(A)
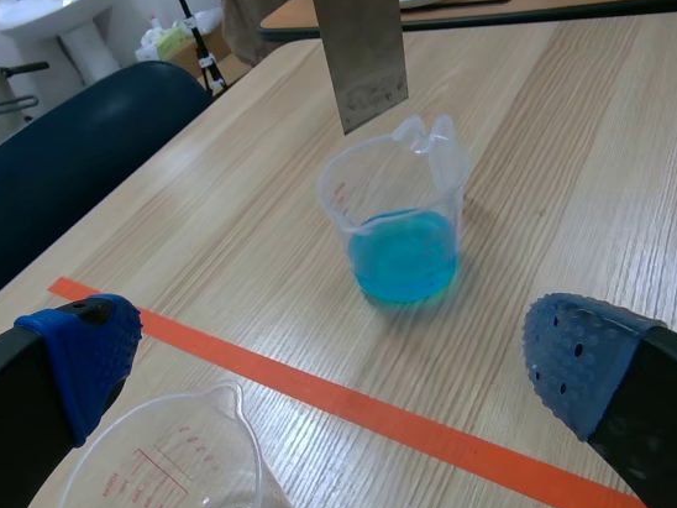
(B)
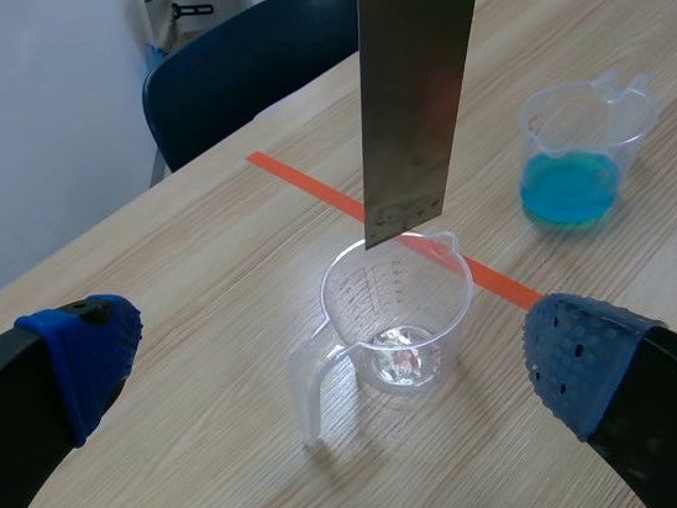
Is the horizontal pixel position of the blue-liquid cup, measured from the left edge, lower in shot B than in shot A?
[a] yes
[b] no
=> b
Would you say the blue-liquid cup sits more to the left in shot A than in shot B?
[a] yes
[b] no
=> a
